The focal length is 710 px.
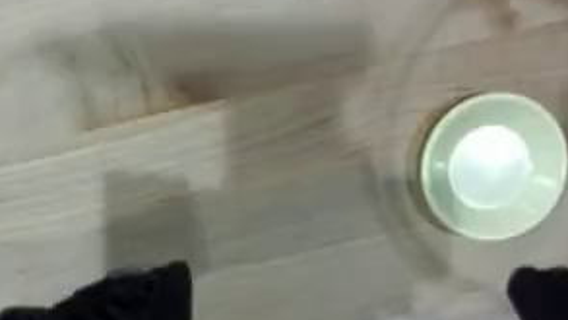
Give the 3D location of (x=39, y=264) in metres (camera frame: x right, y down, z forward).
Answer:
(-0.133, 0.057, 0.370)

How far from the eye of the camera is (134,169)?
1.234 ft

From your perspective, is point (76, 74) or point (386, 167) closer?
point (76, 74)

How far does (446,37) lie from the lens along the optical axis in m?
0.40

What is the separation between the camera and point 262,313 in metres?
0.39

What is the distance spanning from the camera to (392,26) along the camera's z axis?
39.5 cm

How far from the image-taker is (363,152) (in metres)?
0.40

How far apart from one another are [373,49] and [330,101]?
35 millimetres

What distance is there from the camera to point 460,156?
401mm

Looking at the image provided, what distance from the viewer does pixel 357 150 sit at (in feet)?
1.30

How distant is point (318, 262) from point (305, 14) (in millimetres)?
134

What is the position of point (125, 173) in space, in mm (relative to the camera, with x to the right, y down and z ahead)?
(-86, 7, 376)

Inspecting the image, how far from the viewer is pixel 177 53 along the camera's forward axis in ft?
1.24

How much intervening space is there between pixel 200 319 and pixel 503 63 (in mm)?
215

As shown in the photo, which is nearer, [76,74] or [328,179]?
[76,74]

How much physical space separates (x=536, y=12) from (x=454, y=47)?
1.84 inches

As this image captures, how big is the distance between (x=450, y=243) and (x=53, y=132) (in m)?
0.23

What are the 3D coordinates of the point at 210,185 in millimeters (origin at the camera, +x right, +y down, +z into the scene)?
(-40, 14, 383)

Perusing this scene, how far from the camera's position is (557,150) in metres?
0.40

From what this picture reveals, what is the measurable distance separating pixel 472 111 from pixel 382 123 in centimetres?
4.6
